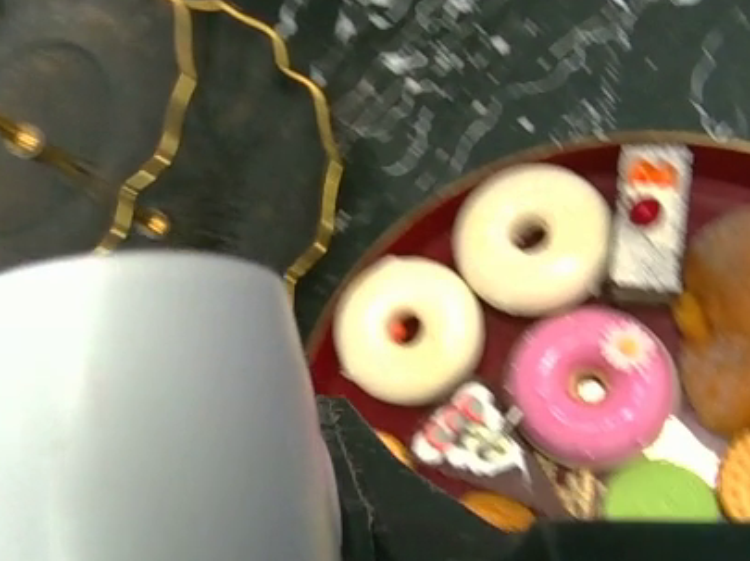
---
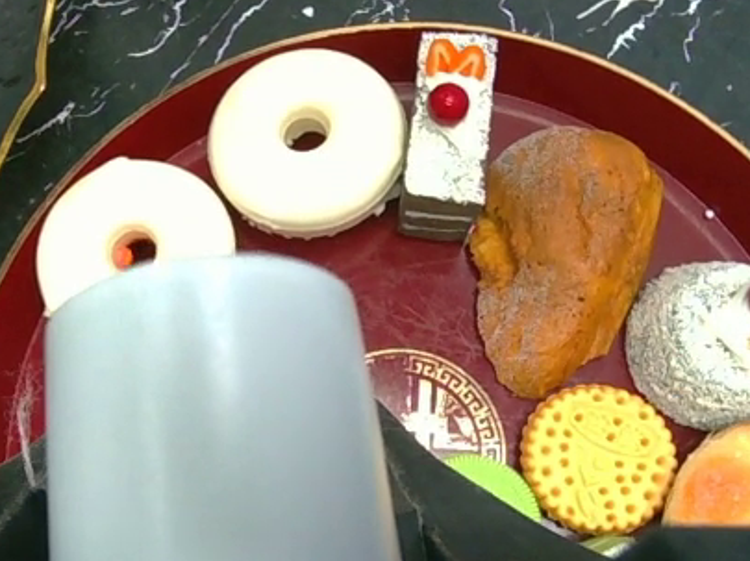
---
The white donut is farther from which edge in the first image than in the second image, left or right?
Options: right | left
left
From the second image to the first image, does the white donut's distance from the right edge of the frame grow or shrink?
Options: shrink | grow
shrink
